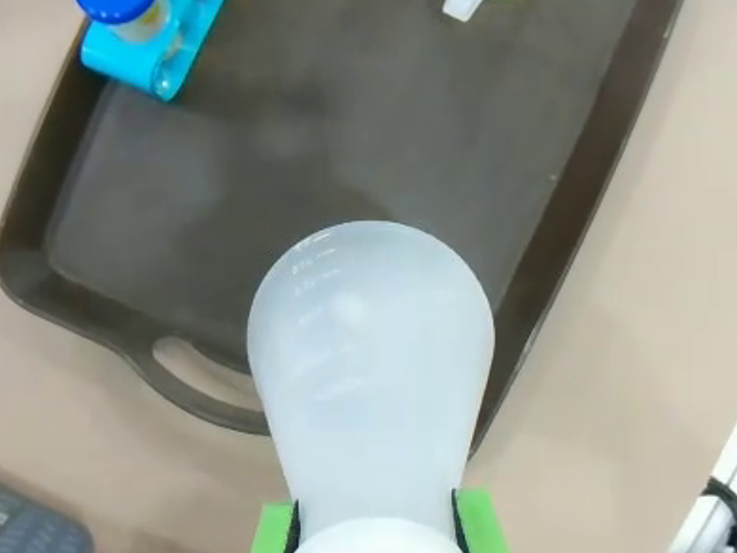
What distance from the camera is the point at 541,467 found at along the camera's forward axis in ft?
1.340

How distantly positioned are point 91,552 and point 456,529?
13.11 inches

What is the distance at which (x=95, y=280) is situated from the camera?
0.361 m

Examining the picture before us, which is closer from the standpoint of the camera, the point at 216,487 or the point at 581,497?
the point at 216,487

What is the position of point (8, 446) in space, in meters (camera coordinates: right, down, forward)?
(-0.220, 0.101, 0.370)

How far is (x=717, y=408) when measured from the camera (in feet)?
1.374

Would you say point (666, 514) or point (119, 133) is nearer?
point (119, 133)

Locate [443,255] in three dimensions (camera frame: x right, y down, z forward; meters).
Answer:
(0.023, -0.007, 0.213)

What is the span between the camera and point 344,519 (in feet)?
0.383

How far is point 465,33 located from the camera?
14.44 inches

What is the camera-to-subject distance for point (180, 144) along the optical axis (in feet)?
1.174

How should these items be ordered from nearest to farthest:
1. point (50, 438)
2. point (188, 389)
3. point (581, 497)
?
point (188, 389) → point (50, 438) → point (581, 497)

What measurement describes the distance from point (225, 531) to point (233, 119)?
242mm

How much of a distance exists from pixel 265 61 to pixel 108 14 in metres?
0.126

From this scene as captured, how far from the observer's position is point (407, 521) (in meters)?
0.115

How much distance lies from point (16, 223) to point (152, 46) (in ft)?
0.401

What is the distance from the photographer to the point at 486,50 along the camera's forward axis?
0.369m
